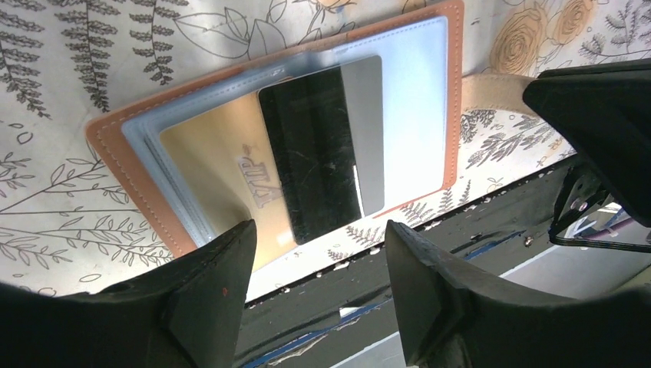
Need depth of the spot at pixel x=411, y=69 from the camera.
A: 0.271 meters
B: 0.148 meters
B

Find the depth of the spot at pixel x=380, y=330.
A: 0.286 meters
B: 0.464 meters
A

Can you measure the spot at pixel x=395, y=217 to the spot at pixel x=380, y=330?
A: 0.187 meters
B: 0.126 meters
B

Relative to the camera, is the spot at pixel x=351, y=105 farther off than the spot at pixel x=395, y=217?
A: No
B: Yes
A

How far back from the lens is the spot at pixel x=254, y=310?
A: 0.137 meters
B: 0.206 meters
B

distance camera the spot at pixel x=199, y=280
A: 0.080 meters
B: 0.134 meters
A

